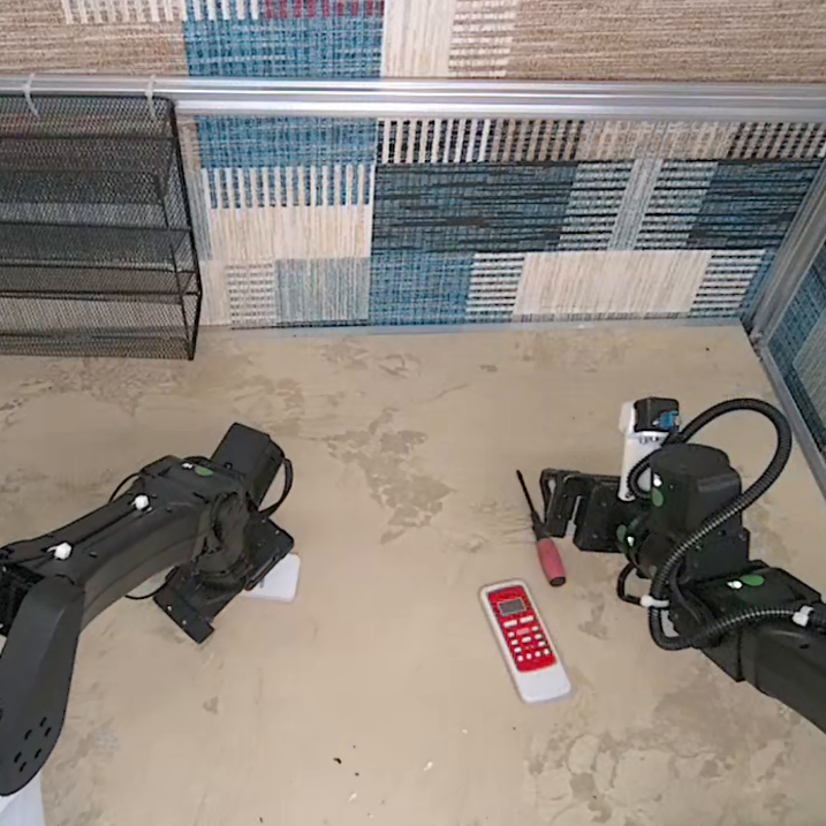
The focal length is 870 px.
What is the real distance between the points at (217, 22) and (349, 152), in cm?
22.3
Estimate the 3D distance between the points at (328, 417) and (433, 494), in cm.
17.6
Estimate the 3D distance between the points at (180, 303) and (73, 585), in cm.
54.0
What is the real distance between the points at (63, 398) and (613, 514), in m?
0.726
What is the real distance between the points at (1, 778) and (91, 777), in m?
0.395
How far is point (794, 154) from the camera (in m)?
1.074
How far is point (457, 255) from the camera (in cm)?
118.6
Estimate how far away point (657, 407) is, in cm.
77.5
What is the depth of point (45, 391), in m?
1.179
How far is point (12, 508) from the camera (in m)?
1.057
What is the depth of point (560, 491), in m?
0.798
